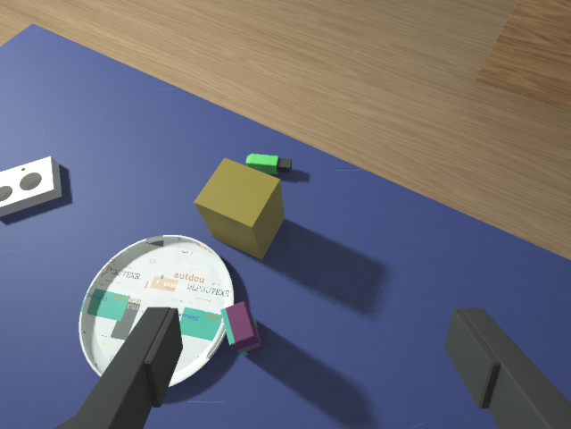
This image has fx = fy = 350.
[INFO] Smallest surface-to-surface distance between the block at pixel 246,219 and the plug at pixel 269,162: 4.2 centimetres
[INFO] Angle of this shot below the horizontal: 62 degrees
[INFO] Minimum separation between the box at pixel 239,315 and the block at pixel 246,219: 6.6 centimetres
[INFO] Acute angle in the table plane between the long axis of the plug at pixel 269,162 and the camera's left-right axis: 9 degrees
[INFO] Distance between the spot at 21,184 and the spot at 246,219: 32.7 centimetres
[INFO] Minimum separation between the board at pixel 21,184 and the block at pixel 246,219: 21.3 centimetres
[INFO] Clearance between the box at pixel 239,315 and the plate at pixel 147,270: 0.4 centimetres
